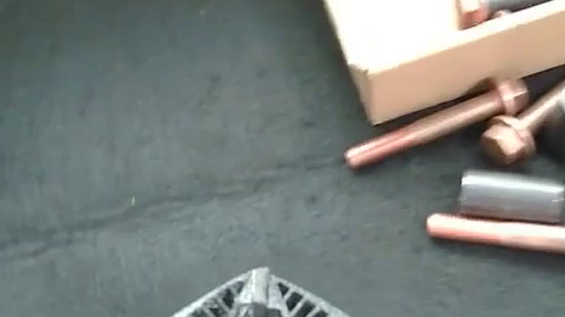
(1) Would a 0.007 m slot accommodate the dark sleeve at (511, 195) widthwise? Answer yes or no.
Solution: no
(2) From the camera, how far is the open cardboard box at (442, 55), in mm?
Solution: 203 mm
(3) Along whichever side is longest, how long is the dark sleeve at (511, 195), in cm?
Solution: 3.6 cm
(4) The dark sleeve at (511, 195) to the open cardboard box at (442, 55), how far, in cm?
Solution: 5.7 cm
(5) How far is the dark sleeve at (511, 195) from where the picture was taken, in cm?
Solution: 19.6 cm
